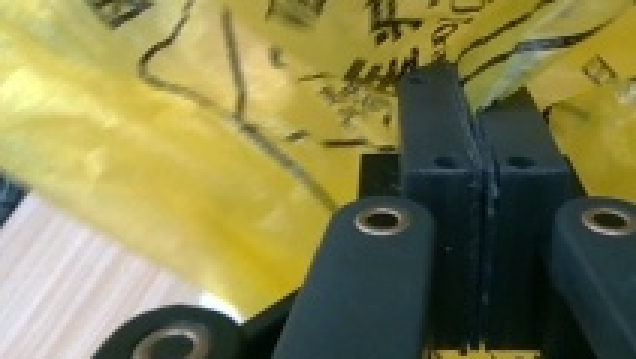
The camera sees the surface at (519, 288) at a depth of 85mm.
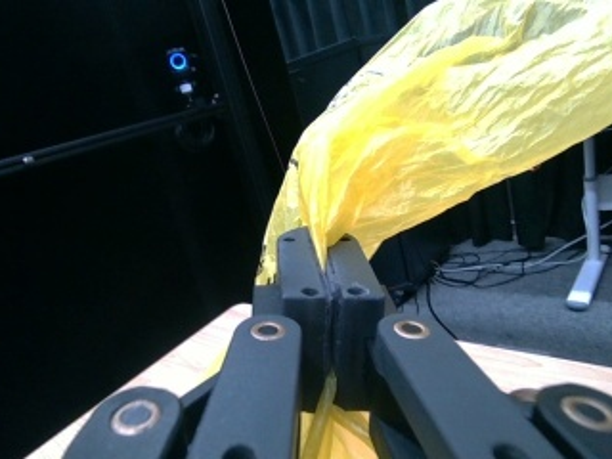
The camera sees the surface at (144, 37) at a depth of 1327mm.
